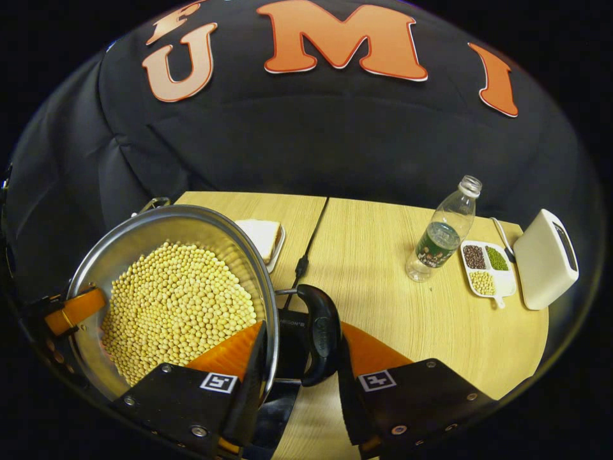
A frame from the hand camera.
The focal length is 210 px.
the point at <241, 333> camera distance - 11.1 centimeters.
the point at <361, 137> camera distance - 46.8 centimeters.
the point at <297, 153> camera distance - 53.0 centimeters.
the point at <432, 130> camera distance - 40.4 centimeters.
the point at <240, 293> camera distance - 18.2 centimeters.
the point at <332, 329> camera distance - 11.1 centimeters.
